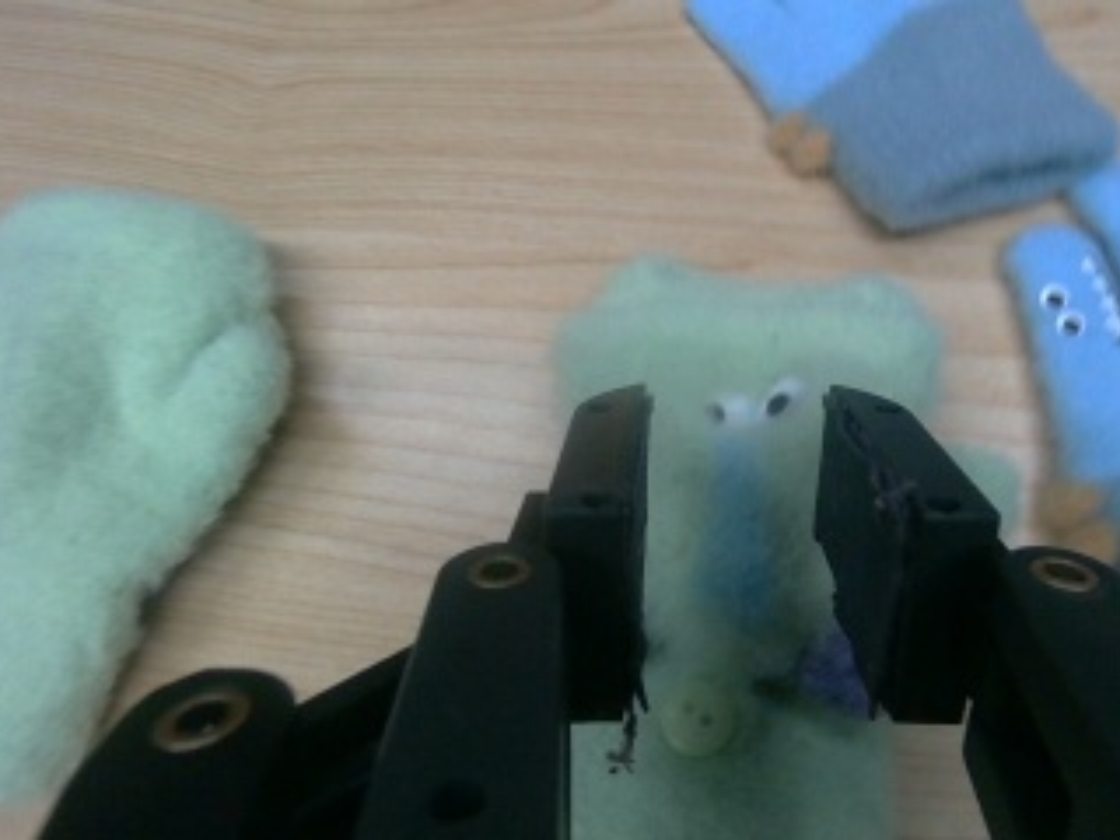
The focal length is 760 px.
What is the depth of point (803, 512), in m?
0.103
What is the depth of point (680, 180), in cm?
18.7
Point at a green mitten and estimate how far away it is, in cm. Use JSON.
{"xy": [103, 393], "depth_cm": 14.2}
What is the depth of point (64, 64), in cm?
22.1
